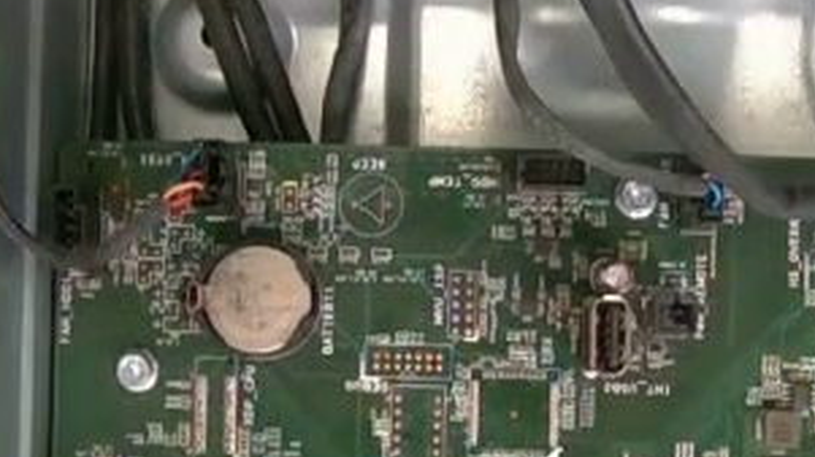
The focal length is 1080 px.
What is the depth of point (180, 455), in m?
0.205
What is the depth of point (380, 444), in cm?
20.6
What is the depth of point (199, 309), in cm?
20.1
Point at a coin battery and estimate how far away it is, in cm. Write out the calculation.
Location: (261, 301)
Endpoints: (219, 338), (297, 259)
Size in pixels = √((297 − 219)² + (338 − 259)²) = 111 px
True size ≈ 2.1 cm
Distance = focal length × true size ÷ size in pixels = 1080 × 2.1 ÷ 111 = 20.4 cm
